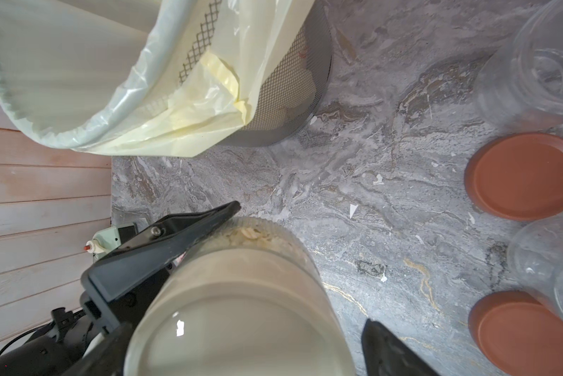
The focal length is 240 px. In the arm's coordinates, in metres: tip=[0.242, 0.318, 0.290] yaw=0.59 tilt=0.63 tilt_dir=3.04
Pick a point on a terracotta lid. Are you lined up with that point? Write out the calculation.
Terracotta lid: at (526, 176)
Spot straight below the gripper: (349, 225)
Offset right in the image ≈ 0.165 m
Offset up in the image ≈ 0.063 m
Image right, in the arm's axes = (cos(yaw), sin(yaw)) = (cos(0.59), sin(0.59)) = (0.831, 0.556)
Image up, in the arm's axes = (-sin(yaw), cos(yaw)) = (-0.556, 0.831)
Move = offset right × image right + offset up × image up = 0.165 × (0.831, 0.556) + 0.063 × (-0.556, 0.831) = (0.102, 0.144) m
Target = tip + move = (0.242, 0.318) + (0.102, 0.144) = (0.344, 0.462) m
Length of the move = √(0.102² + 0.144²) = 0.176 m
Lined up (within 0.02 m)? 0.176 ≥ 0.02, so no
